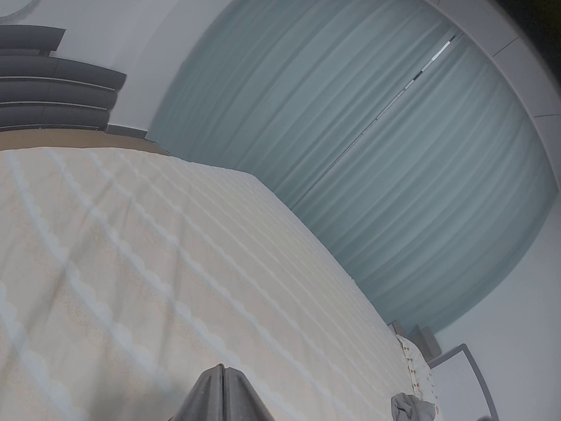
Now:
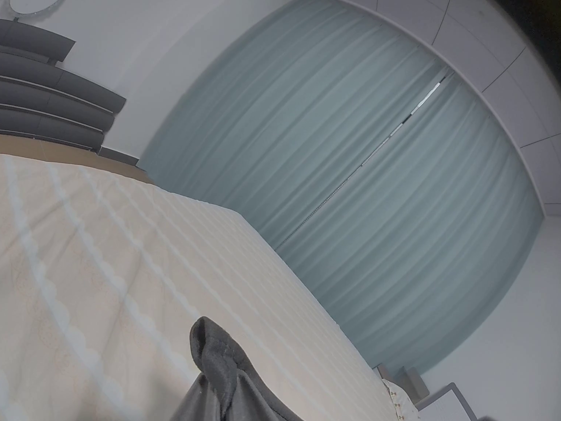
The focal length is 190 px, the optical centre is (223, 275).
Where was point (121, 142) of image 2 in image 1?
[127, 117]
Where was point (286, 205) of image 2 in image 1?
[300, 163]
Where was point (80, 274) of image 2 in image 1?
[144, 234]
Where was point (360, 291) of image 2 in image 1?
[376, 248]
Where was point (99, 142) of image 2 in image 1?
[105, 121]
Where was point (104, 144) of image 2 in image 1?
[110, 122]
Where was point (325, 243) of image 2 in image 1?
[341, 200]
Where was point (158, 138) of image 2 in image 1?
[163, 107]
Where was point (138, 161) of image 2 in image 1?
[146, 133]
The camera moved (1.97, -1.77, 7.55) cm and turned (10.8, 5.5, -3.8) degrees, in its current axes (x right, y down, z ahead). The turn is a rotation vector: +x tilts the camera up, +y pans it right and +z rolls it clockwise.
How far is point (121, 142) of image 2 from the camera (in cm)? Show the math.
Same point in image 1: (127, 117)
Lens distortion: too large to triangulate
Depth by eye ≈ 143.7 cm
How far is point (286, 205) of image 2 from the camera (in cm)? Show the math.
Same point in image 1: (300, 163)
Lens distortion: too large to triangulate
Depth by eye ≈ 127.5 cm
